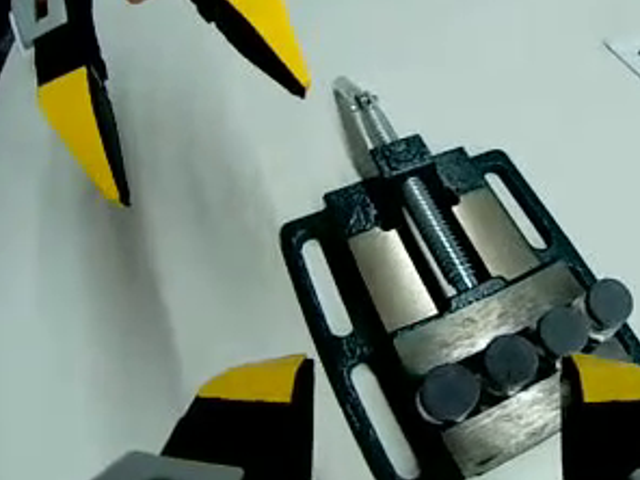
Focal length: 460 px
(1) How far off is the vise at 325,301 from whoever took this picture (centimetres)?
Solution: Roughly 22.9 cm.
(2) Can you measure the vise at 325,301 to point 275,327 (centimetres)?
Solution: Roughly 2.9 cm.
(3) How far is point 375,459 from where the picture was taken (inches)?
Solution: Roughly 7.3 in.
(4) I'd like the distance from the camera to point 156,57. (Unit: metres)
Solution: Roughly 0.360 m.
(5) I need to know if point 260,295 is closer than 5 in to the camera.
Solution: Nope.
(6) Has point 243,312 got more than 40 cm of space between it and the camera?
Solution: Nope.
